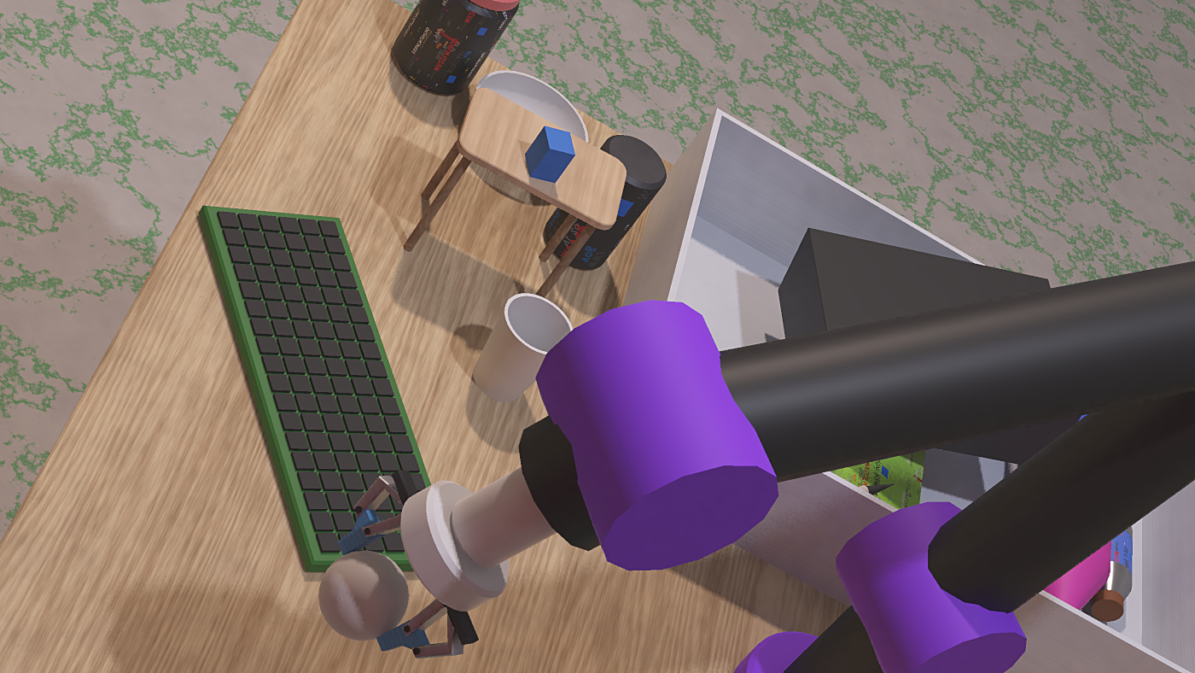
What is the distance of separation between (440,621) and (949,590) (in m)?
0.391

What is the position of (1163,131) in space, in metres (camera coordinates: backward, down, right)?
(-4.606, -0.414, 1.146)

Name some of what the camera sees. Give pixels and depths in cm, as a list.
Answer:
- keyboard (314,372): 184.2 cm
- block (550,154): 193.1 cm

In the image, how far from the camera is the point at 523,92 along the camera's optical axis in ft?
7.257

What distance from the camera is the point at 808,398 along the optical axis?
4.411 ft

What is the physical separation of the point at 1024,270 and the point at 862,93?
43.7 centimetres

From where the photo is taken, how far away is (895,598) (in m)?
1.728

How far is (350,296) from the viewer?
192.0 centimetres

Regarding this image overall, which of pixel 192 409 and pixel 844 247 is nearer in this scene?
pixel 192 409

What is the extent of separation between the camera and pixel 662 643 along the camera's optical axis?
6.130 ft

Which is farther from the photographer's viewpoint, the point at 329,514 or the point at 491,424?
the point at 491,424

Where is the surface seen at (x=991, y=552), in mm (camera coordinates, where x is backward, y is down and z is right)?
(-1692, 160, 293)

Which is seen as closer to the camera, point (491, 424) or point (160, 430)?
point (160, 430)

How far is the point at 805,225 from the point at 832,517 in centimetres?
40.0

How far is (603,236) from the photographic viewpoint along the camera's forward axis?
2087 mm

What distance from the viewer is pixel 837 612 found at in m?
1.998

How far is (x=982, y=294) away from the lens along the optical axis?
2133 mm

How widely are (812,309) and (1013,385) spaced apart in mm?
669
